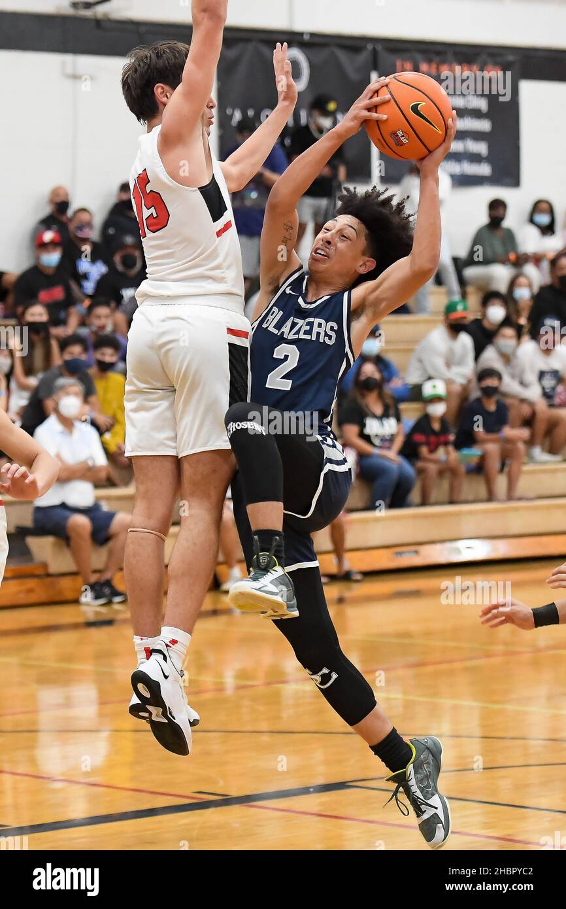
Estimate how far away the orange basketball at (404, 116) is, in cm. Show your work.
Endpoints: (409, 71), (409, 161)
Real span ≈ 28.9 cm
Span in pixels = 161 - 71 = 90 px
Focal length ≈ 1360 px
Depth = focal length × real span / span in pixels = 1360 × 28.9 / 90 = 436.7 cm
